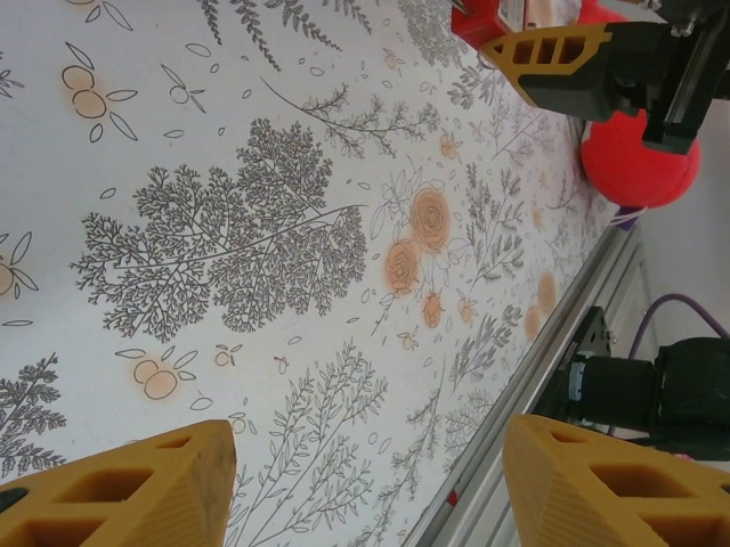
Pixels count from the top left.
Along the camera's viewing axis, the spot at pixel (493,383) is 33 cm out.
The spot at pixel (96,422) appears at a camera distance of 14 cm.
Along the camera's viewing axis, the floral mat near (285,228) is 20 cm out.
The distance from the camera to the spot at pixel (590,243) exceeds that to the spot at pixel (662,50) by 33 cm.
The z-distance from the camera to the red plastic toy near (639,160) is 42 cm.
Seen from the camera, the spot at pixel (500,184) lies at a depth of 34 cm.
